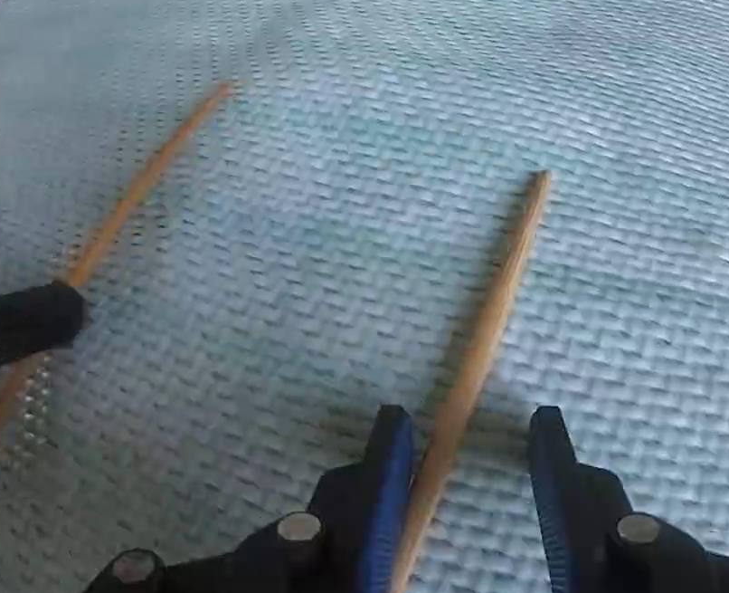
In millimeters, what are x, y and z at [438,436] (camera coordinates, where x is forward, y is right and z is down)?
(128, 17, 33)

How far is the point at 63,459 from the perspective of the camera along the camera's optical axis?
137 millimetres

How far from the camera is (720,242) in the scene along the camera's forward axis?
146 mm

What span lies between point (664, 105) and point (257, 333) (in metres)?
0.169

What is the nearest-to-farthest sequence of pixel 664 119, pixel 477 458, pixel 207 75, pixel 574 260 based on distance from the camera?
pixel 477 458 → pixel 574 260 → pixel 664 119 → pixel 207 75

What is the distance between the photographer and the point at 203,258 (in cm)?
16.8

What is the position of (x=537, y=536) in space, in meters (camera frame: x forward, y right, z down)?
(0.112, 0.037, 0.054)

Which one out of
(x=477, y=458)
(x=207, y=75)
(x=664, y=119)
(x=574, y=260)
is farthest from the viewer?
(x=207, y=75)

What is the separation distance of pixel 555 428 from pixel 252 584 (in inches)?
2.72

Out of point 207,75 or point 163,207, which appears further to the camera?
point 207,75

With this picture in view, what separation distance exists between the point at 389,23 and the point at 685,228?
0.530 ft

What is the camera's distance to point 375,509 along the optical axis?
0.281 ft

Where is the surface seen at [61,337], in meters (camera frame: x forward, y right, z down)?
(0.144, -0.089, 0.012)

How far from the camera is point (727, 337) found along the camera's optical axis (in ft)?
0.422

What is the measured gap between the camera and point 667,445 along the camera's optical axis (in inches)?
4.60

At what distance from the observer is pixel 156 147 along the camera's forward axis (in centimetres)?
20.5

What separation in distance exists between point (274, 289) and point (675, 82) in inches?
6.97

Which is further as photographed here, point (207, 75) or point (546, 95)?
point (207, 75)

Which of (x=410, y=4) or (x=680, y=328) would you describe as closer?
(x=680, y=328)

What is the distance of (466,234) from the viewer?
0.529ft

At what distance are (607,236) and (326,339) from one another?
8.8 centimetres

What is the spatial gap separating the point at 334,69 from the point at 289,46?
0.106 ft

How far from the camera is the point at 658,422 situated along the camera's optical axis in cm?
12.0
